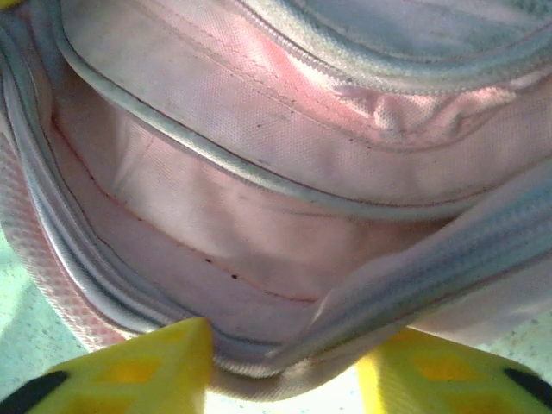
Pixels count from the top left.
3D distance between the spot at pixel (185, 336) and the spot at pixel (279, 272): 4.2 cm.
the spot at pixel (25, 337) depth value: 27.8 cm.
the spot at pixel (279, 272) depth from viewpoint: 11.4 cm.
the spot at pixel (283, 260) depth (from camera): 11.4 cm.
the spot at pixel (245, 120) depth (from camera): 12.0 cm.
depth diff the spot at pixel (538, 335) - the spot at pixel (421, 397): 6.6 cm.
